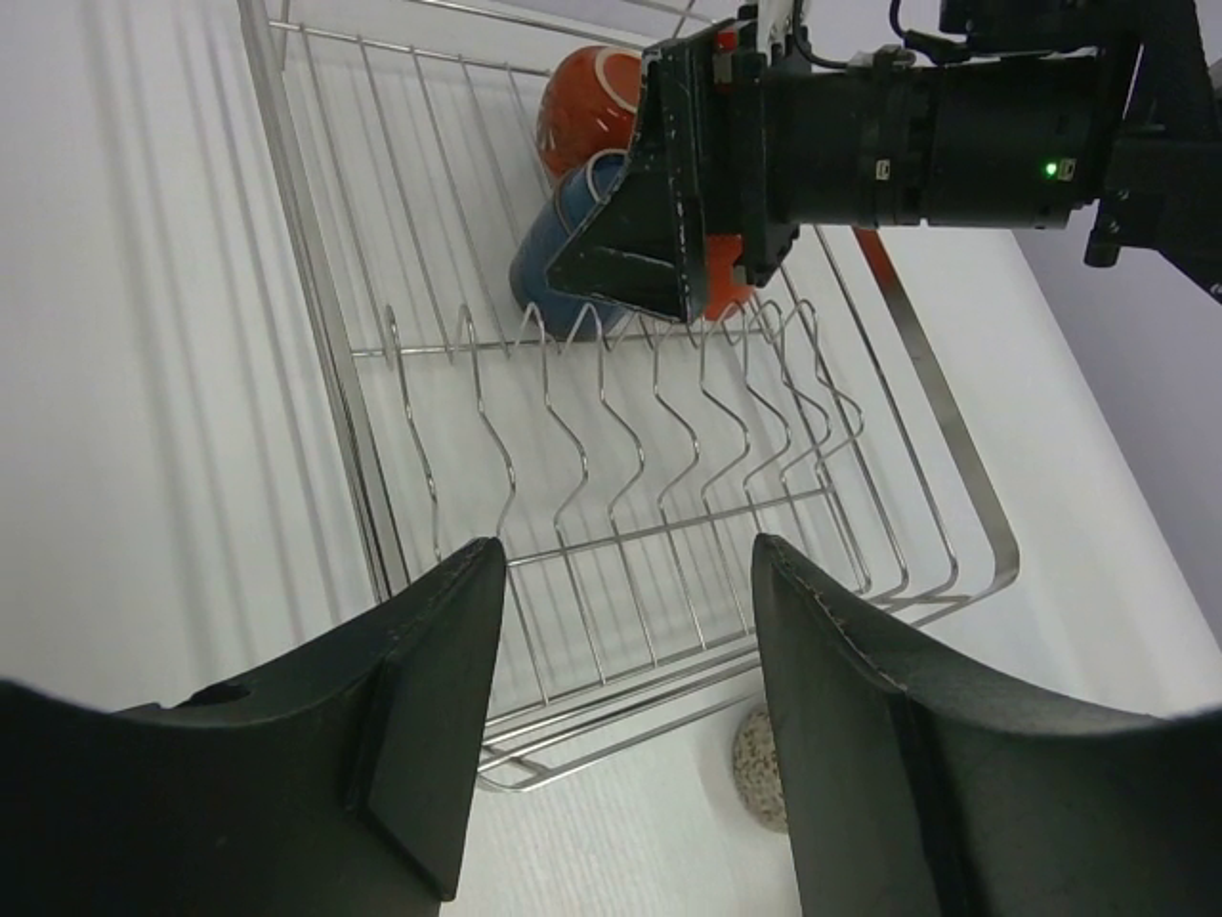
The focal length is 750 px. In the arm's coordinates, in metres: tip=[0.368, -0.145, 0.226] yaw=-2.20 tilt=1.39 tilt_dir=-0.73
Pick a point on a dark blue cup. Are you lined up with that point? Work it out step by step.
Dark blue cup: pixel (587, 182)
Where the gripper would land if lowered straight down: (395, 710)
Offset right in the image ≈ 0.029 m
Offset up in the image ≈ 0.213 m
Image right, in the arm's axes = (cos(yaw), sin(yaw)) = (cos(-2.20), sin(-2.20)) = (-0.589, -0.808)
Image up, in the arm's axes = (-sin(yaw), cos(yaw)) = (0.808, -0.589)
Move = offset right × image right + offset up × image up = 0.029 × (-0.589, -0.808) + 0.213 × (0.808, -0.589) = (0.155, -0.149) m
Goal = tip + move = (0.368, -0.145) + (0.155, -0.149) = (0.523, -0.294) m
Distance to move = √(0.155² + (-0.149)²) = 0.215 m
Lined up (within 0.02 m)? 0.215 ≥ 0.02, so no
